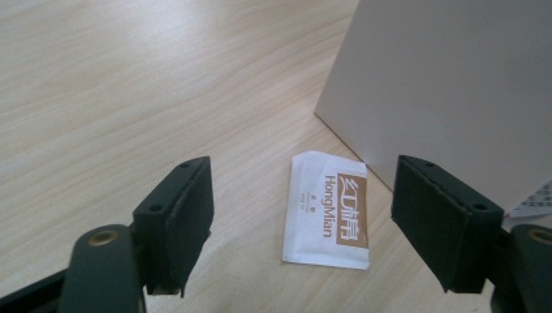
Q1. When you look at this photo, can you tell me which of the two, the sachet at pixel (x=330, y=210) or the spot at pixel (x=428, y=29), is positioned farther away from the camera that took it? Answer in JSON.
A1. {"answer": "sachet at pixel (x=330, y=210)"}

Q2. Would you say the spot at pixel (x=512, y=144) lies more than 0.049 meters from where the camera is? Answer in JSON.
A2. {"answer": true}

